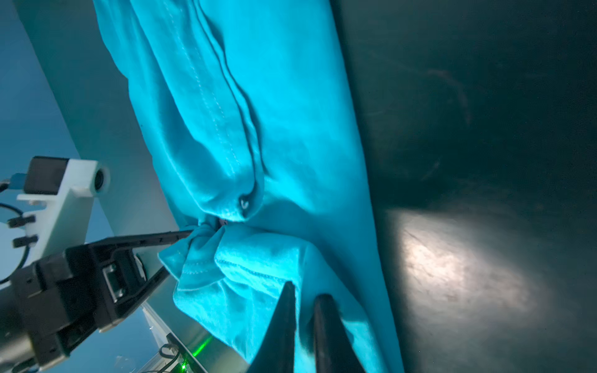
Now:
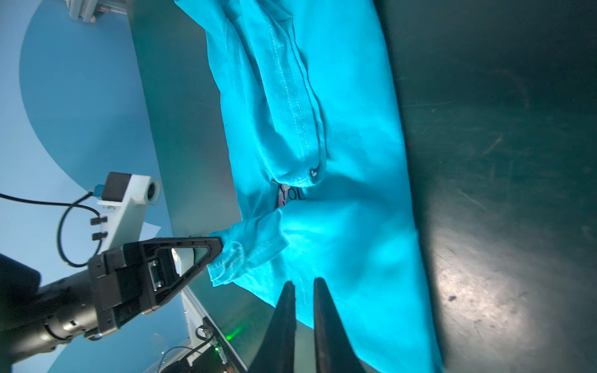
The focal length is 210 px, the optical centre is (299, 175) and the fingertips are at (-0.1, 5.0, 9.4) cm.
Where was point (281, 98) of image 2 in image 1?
[191, 94]
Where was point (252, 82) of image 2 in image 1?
[153, 68]
